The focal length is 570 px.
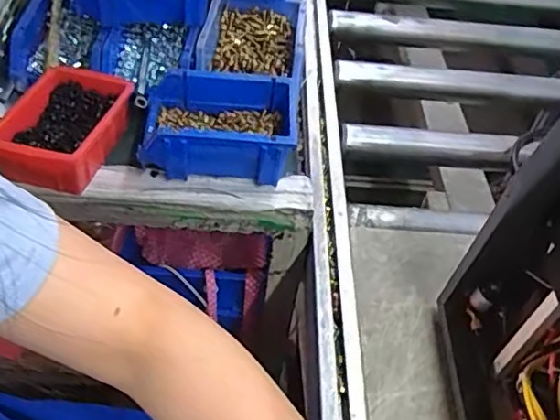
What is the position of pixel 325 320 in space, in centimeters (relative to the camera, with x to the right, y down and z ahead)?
(4.3, 10.6, 54.5)

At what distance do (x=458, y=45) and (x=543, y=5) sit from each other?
0.805 ft

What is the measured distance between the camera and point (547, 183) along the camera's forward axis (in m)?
0.446

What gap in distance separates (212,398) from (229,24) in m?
0.534

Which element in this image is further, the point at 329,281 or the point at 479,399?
the point at 329,281

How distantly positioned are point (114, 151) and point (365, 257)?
0.298 metres

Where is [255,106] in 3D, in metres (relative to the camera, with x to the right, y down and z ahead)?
(-0.027, -0.115, 0.637)

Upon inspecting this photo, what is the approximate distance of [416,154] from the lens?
0.777m

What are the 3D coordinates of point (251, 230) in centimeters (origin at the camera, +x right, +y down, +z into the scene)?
(-3.1, 2.2, 61.4)

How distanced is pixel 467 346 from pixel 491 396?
0.048 metres

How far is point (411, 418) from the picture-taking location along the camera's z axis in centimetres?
48.5

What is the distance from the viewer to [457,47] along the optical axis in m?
1.004

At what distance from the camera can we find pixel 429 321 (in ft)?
1.803

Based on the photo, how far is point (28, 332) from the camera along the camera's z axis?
338mm

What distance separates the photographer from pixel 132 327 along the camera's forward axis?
0.350 metres

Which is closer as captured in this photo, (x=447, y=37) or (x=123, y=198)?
(x=123, y=198)

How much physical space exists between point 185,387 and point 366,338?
8.99 inches

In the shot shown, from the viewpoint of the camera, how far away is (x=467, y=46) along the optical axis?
100.6 centimetres

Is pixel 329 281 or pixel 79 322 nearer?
pixel 79 322

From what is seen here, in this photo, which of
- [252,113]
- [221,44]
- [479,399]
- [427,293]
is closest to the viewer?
[479,399]

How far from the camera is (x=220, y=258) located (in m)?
0.800

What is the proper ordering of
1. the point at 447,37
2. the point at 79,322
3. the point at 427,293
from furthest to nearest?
the point at 447,37, the point at 427,293, the point at 79,322

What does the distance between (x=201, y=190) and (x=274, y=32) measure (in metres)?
0.262
